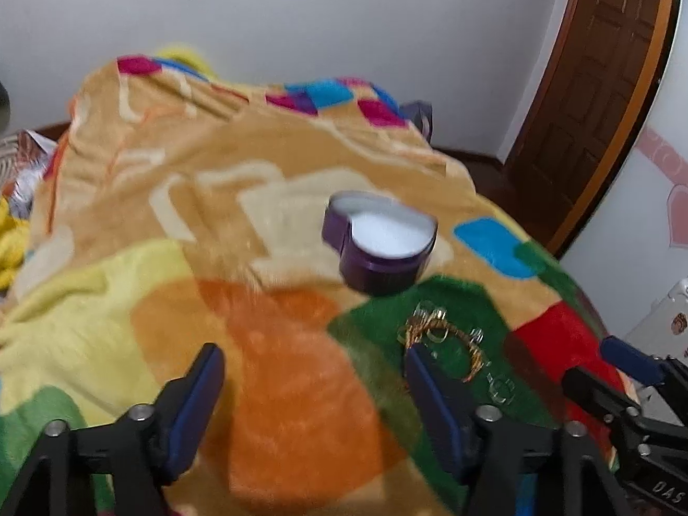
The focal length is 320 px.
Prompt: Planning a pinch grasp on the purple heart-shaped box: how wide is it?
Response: ~9 cm

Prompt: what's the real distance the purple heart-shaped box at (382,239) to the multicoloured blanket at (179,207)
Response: ~18 cm

